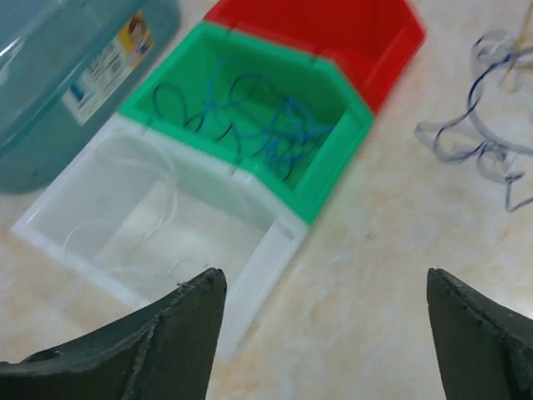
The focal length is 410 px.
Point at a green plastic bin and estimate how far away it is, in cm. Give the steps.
Pixel: (305, 76)
Edge pixels: (171, 55), (349, 160)
Span in the image = √((349 − 171)² + (160 − 55)²) = 207 px
Actual span ≈ 18.2 cm
Distance = focal length × actual span ÷ span in the image = 410 × 18.2 ÷ 207 = 36.0 cm
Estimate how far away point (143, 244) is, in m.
0.367
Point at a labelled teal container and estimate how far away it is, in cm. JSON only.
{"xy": [32, 65], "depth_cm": 49.4}
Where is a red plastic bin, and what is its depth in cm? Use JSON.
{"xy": [364, 33], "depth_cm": 43.1}
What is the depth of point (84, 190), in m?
0.326
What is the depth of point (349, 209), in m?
0.363
